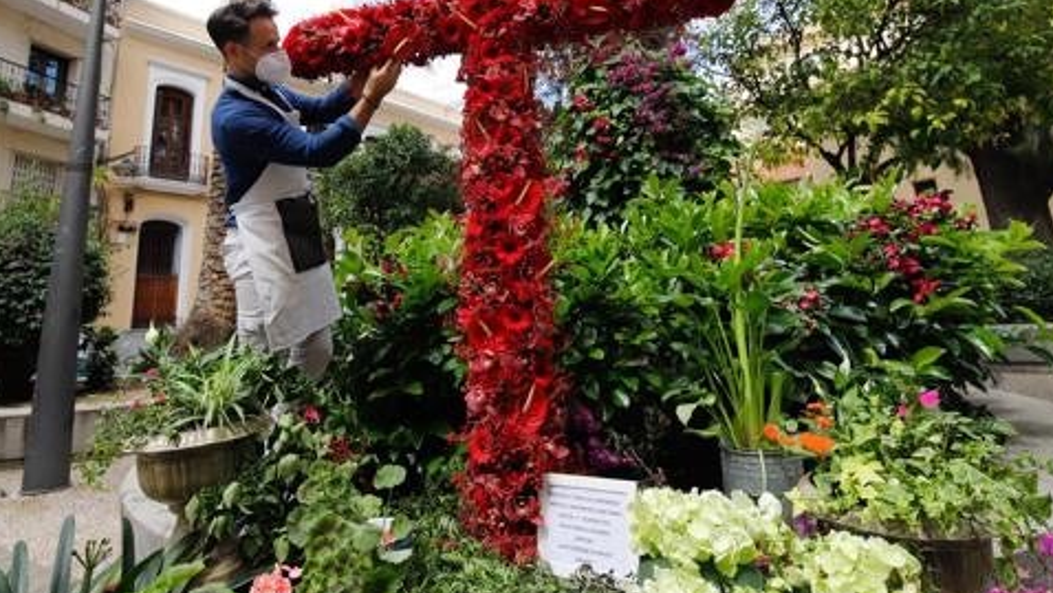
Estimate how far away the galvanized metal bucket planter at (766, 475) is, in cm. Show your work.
Edge pixels: (720, 466), (803, 472)
True size ≈ 23.7 cm
Size in the image = √((803 - 720)² + (472 - 466)²) = 83 px
Focal length ≈ 650 px
Depth = focal length × true size / size in the image = 650 × 23.7 / 83 = 185.6 cm
